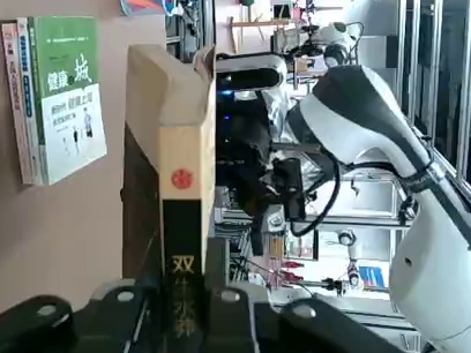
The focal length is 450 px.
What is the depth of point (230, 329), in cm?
9.3
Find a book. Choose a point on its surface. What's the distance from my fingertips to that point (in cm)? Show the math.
Where the fingertips would meet: at (190, 261), depth ≈ 15.6 cm
Book: at (8, 28), depth ≈ 59.7 cm
Ahead = object depth - fingertip depth = 59.7 - 15.6 = 44.1 cm
Right of the fingertips ≈ -26.7 cm
Down from the fingertips ≈ -16.8 cm
Distance = √(ahead² + right² + down²) = √(44.1² + (-26.7)² + (-16.8)²) = 54.2 cm
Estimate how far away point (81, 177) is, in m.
0.80
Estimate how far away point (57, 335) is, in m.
0.10
